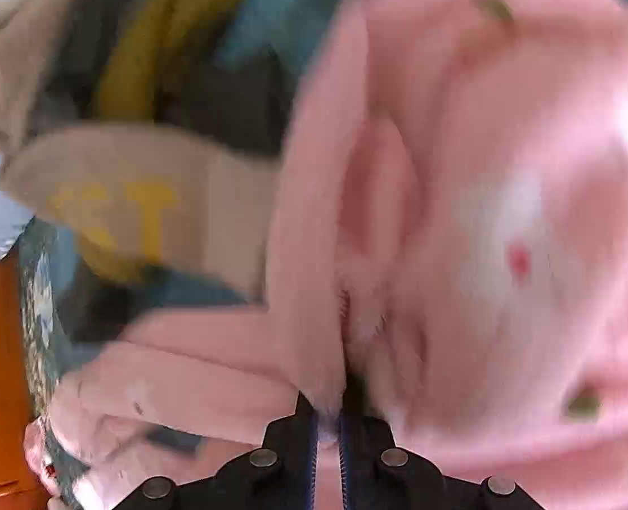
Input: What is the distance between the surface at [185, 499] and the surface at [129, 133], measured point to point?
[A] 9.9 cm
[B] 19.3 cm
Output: B
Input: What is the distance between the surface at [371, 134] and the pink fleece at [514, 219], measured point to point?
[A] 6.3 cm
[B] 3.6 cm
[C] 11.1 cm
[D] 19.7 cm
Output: A
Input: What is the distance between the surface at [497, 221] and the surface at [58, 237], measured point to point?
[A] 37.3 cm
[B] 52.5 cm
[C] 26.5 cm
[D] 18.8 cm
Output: B
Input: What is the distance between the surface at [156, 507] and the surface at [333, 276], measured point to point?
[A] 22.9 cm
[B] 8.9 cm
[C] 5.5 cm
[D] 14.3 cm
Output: B
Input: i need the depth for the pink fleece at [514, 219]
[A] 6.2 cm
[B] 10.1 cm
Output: B
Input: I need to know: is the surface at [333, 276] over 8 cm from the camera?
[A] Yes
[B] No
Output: A
